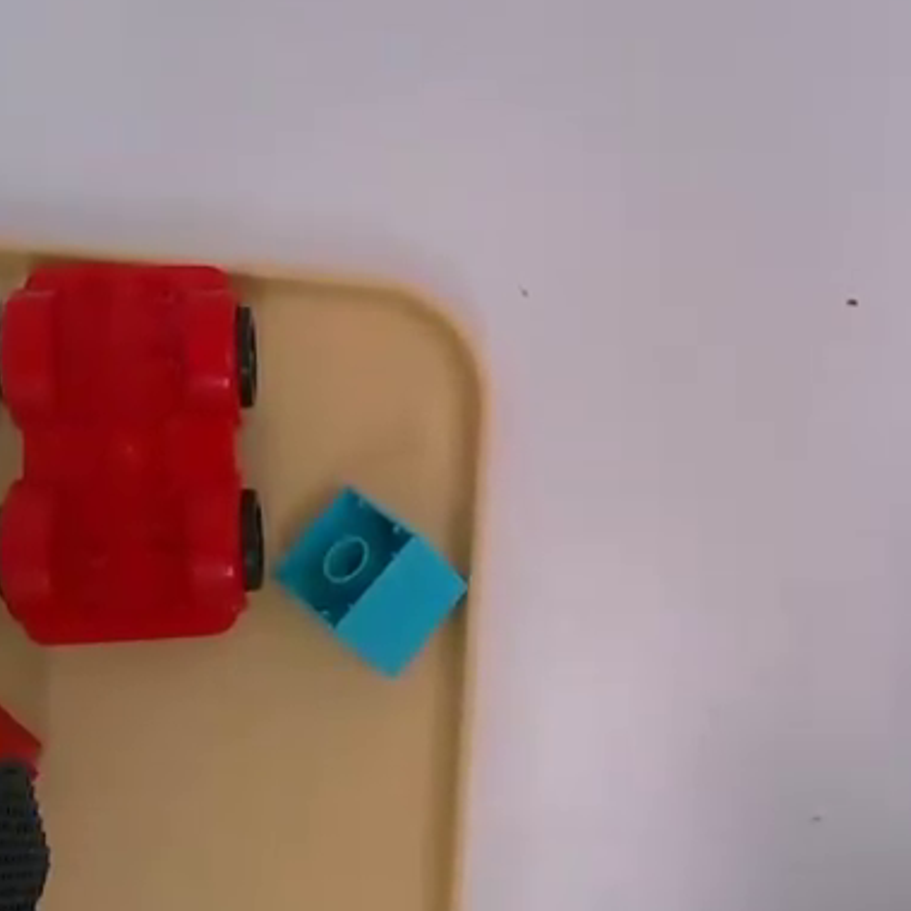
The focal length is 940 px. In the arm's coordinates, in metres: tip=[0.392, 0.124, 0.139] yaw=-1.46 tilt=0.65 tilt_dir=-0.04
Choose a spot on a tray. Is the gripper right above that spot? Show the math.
Tray: at (252, 797)
Going straight down, the gripper lands at: (421, 706)
Offset right in the image ≈ -0.045 m
Offset up in the image ≈ -0.024 m
Image right, in the arm's axes = (cos(yaw), sin(yaw)) = (cos(-1.46), sin(-1.46)) = (0.111, -0.994)
Image up, in the arm's axes = (-sin(yaw), cos(yaw)) = (0.994, 0.111)
Move = offset right × image right + offset up × image up = -0.045 × (0.111, -0.994) + (-0.024) × (0.994, 0.111) = (-0.029, 0.042) m
Target = tip + move = (0.392, 0.124) + (-0.029, 0.042) = (0.363, 0.166) m
Distance to move = √((-0.029)² + 0.042²) = 0.051 m
Lined up (within 0.02 m)? 0.051 ≥ 0.02, so no
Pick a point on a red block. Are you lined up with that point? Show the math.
Red block: at (128, 531)
Going straight down, the gripper lands at: (421, 706)
Offset right in the image ≈ -0.074 m
Offset up in the image ≈ 0.043 m
Image right, in the arm's axes = (cos(yaw), sin(yaw)) = (cos(-1.46), sin(-1.46)) = (0.111, -0.994)
Image up, in the arm's axes = (-sin(yaw), cos(yaw)) = (0.994, 0.111)
Move = offset right × image right + offset up × image up = -0.074 × (0.111, -0.994) + 0.043 × (0.994, 0.111) = (0.035, 0.078) m
Target = tip + move = (0.392, 0.124) + (0.035, 0.078) = (0.427, 0.202) m
Distance to move = √(0.035² + 0.078²) = 0.085 m
Lined up (within 0.02 m)? 0.085 ≥ 0.02, so no
